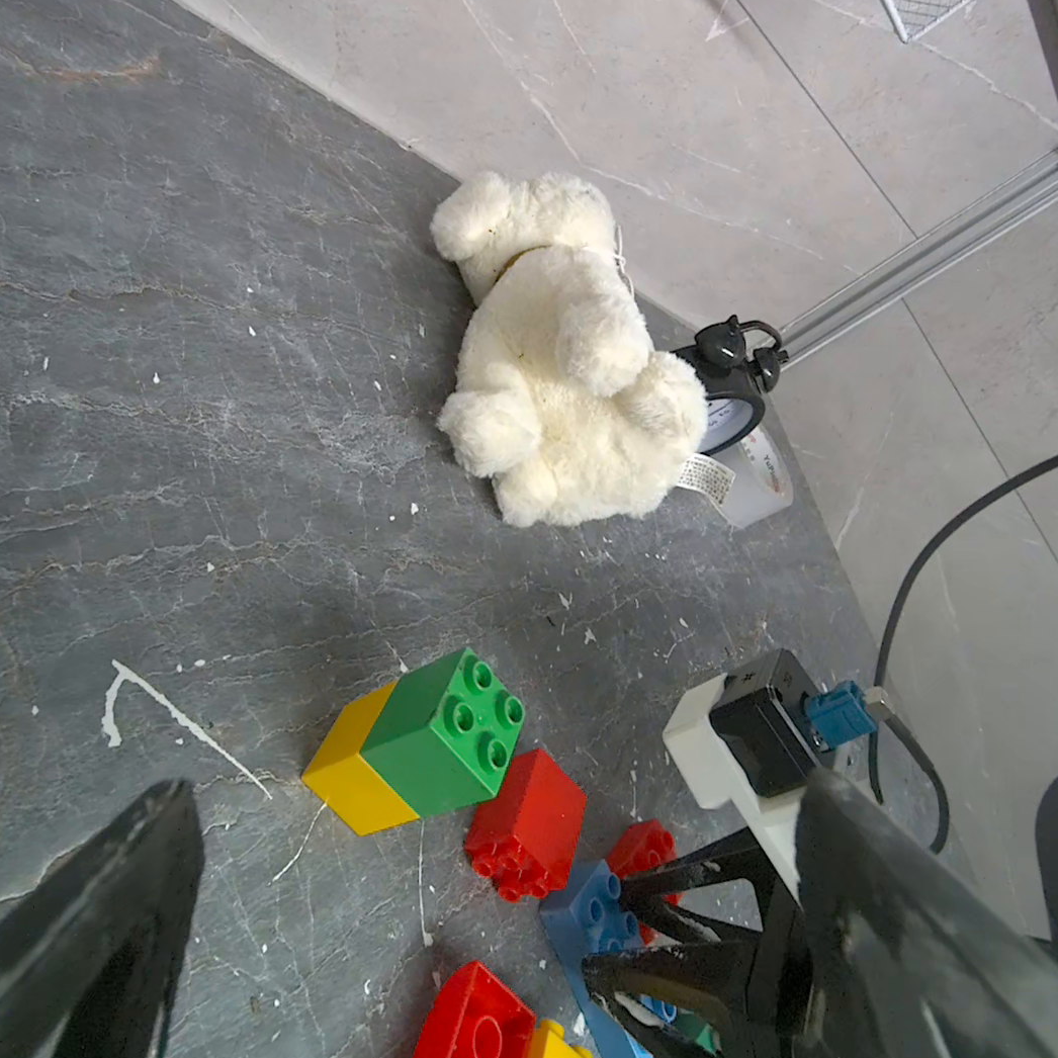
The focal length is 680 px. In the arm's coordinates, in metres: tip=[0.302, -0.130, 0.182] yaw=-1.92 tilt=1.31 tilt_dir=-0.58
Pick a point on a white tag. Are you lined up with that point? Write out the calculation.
White tag: pixel (709, 479)
Where the gripper would land if lowered straight down: (99, 969)
Error right in the image ≈ 0.230 m
Error up in the image ≈ 0.233 m
Image right, in the arm's axes = (cos(yaw), sin(yaw)) = (cos(-1.92), sin(-1.92)) = (-0.342, -0.940)
Image up, in the arm's axes = (-sin(yaw), cos(yaw)) = (0.940, -0.342)
Move = error right × image right + error up × image up = 0.230 × (-0.342, -0.940) + 0.233 × (0.940, -0.342) = (0.140, -0.296) m
Goal = tip + move = (0.302, -0.130) + (0.140, -0.296) = (0.442, -0.426) m
Length of the move = √(0.140² + (-0.296)²) = 0.327 m
Lined up (within 0.02 m)? 0.327 ≥ 0.02, so no
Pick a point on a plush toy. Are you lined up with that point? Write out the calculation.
Plush toy: pixel (563, 364)
Where the gripper would land if lowered straight down: (99, 969)
Error right in the image ≈ 0.101 m
Error up in the image ≈ 0.228 m
Image right, in the arm's axes = (cos(yaw), sin(yaw)) = (cos(-1.92), sin(-1.92)) = (-0.342, -0.940)
Image up, in the arm's axes = (-sin(yaw), cos(yaw)) = (0.940, -0.342)
Move = error right × image right + error up × image up = 0.101 × (-0.342, -0.940) + 0.228 × (0.940, -0.342) = (0.180, -0.173) m
Goal = tip + move = (0.302, -0.130) + (0.180, -0.173) = (0.482, -0.303) m
Length of the move = √(0.180² + (-0.173)²) = 0.250 m
Lined up (within 0.02 m)? 0.250 ≥ 0.02, so no
